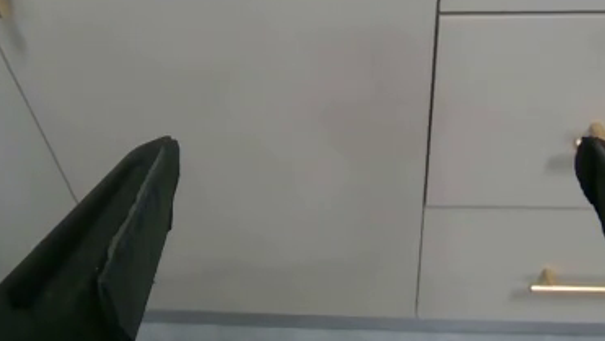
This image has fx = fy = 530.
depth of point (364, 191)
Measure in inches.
It's roughly 21.5 inches from the lens.

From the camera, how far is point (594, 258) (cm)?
Approximately 57.9 centimeters.

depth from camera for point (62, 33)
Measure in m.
Point (62, 33) sits about 0.476 meters away.

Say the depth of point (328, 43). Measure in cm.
It's about 44.1 centimeters away.

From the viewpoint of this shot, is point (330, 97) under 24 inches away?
Yes.

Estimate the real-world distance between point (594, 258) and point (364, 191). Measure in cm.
~27.6 centimeters

